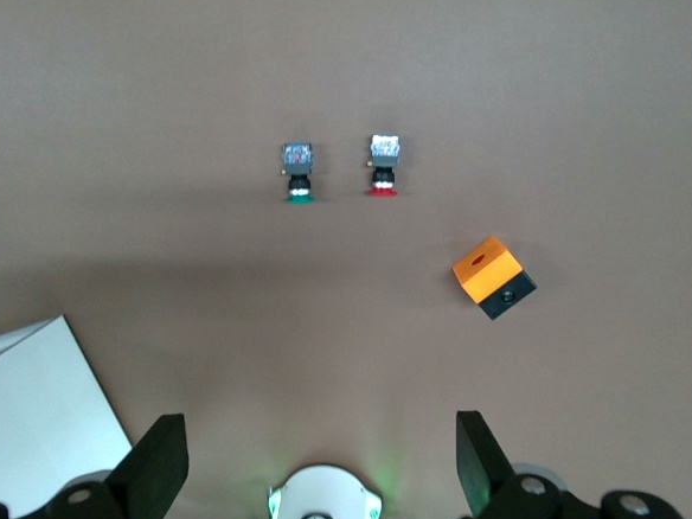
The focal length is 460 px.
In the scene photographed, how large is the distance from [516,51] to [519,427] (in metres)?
0.55

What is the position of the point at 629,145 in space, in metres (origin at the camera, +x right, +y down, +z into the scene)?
(0.369, -0.149, 0.585)

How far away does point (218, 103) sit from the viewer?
0.60 metres

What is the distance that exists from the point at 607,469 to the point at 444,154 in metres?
0.58

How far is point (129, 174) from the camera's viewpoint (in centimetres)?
63.5

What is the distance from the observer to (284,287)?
2.206 ft

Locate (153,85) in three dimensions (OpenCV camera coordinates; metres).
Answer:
(-0.253, -0.228, 0.598)

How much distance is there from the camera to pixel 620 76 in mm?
561

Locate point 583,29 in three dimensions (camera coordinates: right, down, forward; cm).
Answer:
(29.1, -28.2, 54.8)

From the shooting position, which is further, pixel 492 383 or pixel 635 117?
pixel 492 383

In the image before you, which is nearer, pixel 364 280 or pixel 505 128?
pixel 505 128

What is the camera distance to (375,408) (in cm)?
72.5

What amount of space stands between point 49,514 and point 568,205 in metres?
0.64

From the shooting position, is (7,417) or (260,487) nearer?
(7,417)

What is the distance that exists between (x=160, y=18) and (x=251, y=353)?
478 millimetres

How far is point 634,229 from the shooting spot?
61.7cm

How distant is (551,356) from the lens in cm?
68.2

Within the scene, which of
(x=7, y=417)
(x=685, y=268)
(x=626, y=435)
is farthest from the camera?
(x=626, y=435)

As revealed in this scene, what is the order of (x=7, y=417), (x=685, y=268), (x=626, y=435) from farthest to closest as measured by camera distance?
(x=626, y=435) > (x=685, y=268) > (x=7, y=417)

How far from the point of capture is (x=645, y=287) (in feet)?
2.10

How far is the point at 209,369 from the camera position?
72.1cm

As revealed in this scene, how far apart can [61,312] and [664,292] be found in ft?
2.93

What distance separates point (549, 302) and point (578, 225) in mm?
117
